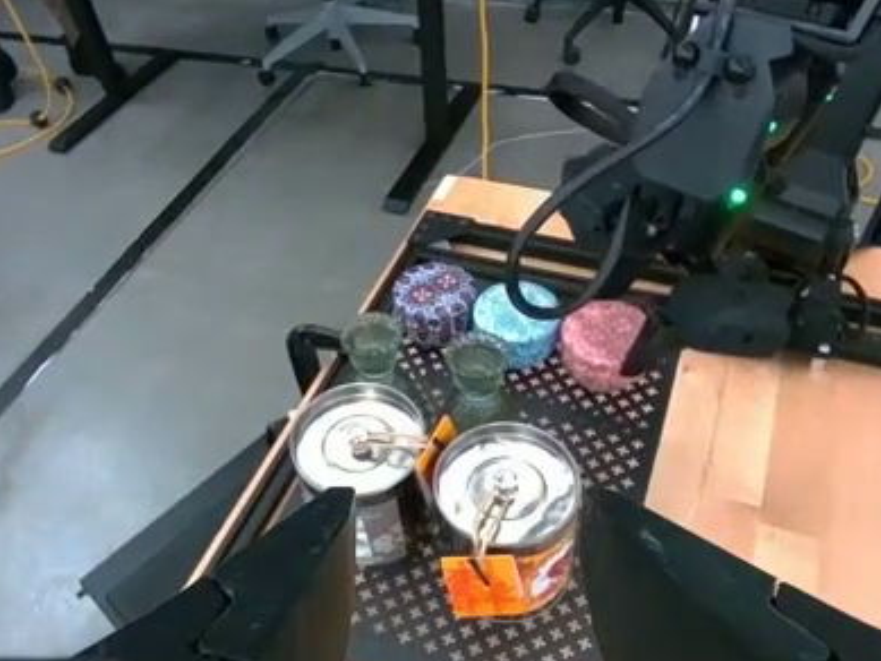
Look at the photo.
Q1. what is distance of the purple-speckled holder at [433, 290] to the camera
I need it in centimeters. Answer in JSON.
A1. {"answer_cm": 54.6}

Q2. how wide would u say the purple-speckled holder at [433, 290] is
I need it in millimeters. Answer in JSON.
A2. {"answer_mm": 60}

